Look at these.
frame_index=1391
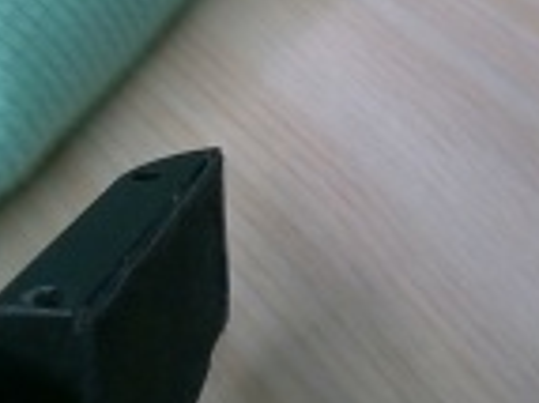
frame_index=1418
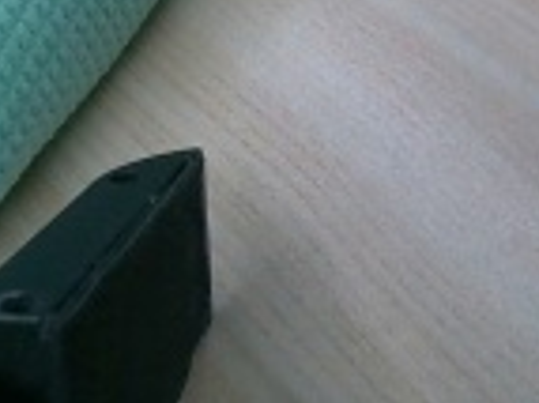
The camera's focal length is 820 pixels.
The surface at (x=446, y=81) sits 11.9 cm from the camera.
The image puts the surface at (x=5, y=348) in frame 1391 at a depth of 6.7 cm.
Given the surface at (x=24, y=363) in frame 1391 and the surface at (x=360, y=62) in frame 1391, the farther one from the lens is the surface at (x=360, y=62) in frame 1391.
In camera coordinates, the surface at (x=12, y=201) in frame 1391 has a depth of 13.4 cm.
